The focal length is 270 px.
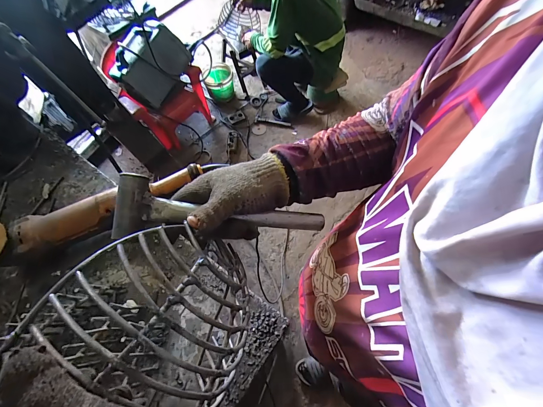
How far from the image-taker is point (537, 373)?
0.132 metres

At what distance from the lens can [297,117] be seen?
5.603 feet

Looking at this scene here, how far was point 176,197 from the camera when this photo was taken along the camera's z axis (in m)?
0.317

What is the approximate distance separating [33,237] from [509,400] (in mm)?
577

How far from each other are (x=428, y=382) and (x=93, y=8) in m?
1.485

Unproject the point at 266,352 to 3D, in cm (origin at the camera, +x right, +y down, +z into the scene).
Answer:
(-0.7, 21.1, 38.4)

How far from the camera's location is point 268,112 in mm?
1805

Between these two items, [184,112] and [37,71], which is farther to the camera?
[184,112]

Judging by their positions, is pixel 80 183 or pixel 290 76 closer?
pixel 80 183

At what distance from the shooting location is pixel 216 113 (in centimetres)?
175.6

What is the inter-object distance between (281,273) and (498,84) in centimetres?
121.9

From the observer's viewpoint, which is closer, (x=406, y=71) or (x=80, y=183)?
(x=80, y=183)

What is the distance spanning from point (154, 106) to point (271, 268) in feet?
3.520

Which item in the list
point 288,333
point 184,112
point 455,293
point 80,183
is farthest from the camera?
point 184,112

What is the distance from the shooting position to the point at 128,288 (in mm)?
453

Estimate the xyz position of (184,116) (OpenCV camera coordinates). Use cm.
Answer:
(-52.3, -52.6, 164.5)

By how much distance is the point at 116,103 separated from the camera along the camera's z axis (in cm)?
142.1

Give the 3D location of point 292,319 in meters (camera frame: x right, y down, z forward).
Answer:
(0.095, 0.520, 1.214)

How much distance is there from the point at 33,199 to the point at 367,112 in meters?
0.637

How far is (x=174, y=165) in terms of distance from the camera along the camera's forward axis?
167.1cm

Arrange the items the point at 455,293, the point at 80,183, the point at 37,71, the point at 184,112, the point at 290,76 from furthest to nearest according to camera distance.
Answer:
1. the point at 184,112
2. the point at 290,76
3. the point at 37,71
4. the point at 80,183
5. the point at 455,293

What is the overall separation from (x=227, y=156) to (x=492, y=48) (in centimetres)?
156.3

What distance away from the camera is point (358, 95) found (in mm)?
1748
